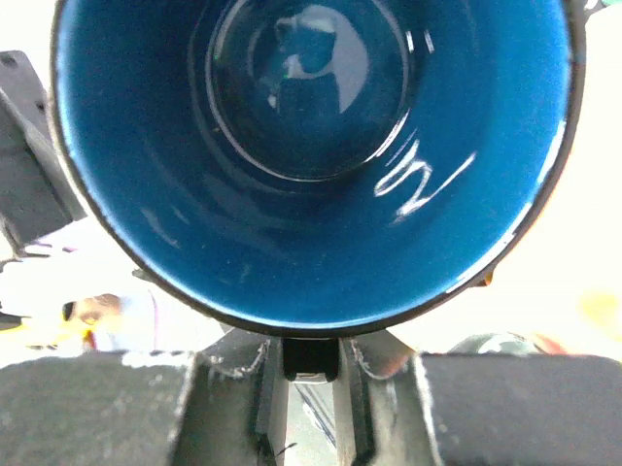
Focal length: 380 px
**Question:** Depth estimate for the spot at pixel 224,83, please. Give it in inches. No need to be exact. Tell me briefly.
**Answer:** Roughly 5 inches.

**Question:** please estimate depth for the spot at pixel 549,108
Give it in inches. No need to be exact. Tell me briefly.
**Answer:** Looks like 3 inches.

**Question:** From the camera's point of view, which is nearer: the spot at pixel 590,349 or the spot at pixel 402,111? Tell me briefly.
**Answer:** The spot at pixel 402,111, it seems.

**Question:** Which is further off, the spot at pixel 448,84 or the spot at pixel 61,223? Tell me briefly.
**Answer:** the spot at pixel 61,223

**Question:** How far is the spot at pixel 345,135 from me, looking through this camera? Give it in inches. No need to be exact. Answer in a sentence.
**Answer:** Its depth is about 6 inches.

